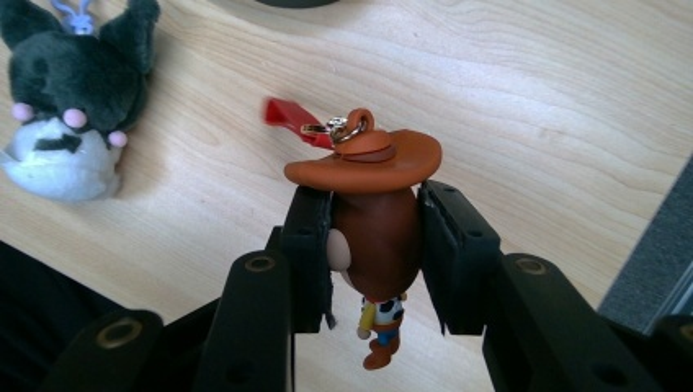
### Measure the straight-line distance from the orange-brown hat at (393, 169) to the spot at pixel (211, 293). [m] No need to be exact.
~0.20 meters.

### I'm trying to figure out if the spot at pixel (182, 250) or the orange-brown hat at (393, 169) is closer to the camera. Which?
The orange-brown hat at (393, 169).

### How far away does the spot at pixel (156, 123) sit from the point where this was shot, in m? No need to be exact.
~0.24 meters.

